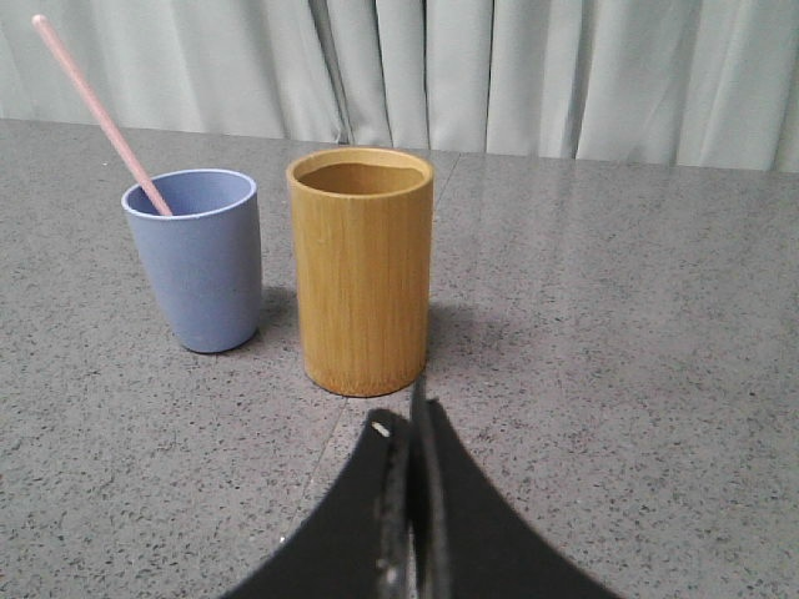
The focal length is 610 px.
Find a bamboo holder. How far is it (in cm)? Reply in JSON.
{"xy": [360, 287], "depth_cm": 33.2}
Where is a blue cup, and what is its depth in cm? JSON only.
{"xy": [195, 261], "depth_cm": 36.4}
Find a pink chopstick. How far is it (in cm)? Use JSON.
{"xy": [101, 112], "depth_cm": 36.8}
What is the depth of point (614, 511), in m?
0.300
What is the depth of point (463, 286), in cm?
48.8
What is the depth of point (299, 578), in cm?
6.4
